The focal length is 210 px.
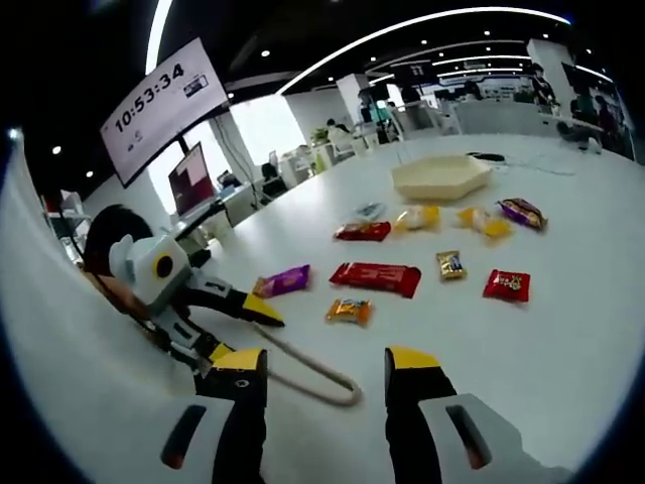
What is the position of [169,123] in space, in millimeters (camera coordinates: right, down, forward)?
(-577, -467, 518)

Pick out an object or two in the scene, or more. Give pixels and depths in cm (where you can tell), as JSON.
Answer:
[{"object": "small red packet", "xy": [506, 284], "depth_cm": 13.2}, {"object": "container", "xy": [440, 176], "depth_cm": 38.3}, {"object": "clock screen", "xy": [161, 99]}]

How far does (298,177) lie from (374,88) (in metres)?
2.534

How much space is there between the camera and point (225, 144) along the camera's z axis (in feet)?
13.047

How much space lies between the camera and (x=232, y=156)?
4.219 meters

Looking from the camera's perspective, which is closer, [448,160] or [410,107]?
[448,160]

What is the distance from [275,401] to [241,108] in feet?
18.578

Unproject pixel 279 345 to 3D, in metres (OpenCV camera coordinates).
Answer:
(-0.047, 0.094, 0.193)

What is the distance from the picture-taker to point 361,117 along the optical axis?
3.941 metres

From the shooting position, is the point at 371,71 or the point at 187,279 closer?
the point at 187,279

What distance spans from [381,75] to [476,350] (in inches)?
283.33

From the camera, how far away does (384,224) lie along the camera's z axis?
29.2 cm

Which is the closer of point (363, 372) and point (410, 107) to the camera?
point (363, 372)

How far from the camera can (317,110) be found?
509.3 centimetres

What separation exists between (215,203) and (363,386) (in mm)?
747

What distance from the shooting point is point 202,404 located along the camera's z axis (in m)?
0.050

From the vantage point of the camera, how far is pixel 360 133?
3.394m

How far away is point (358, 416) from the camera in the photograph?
0.111 metres
